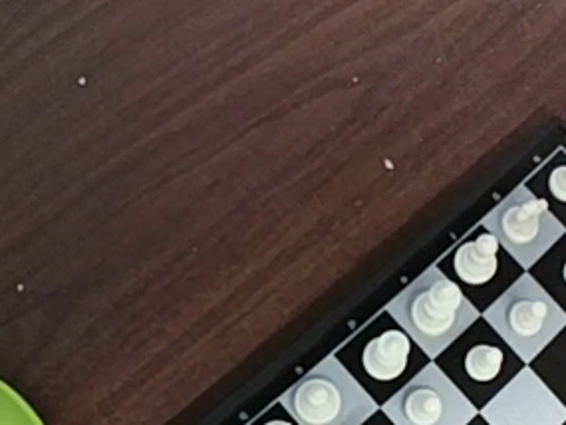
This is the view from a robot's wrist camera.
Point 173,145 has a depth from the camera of 351 millimetres.
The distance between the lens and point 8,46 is 383 millimetres.
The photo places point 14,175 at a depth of 350 millimetres.
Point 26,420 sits 286 millimetres from the camera.
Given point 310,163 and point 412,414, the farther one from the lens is point 310,163.
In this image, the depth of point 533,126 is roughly 347 millimetres.
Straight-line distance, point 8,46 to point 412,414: 313 millimetres.
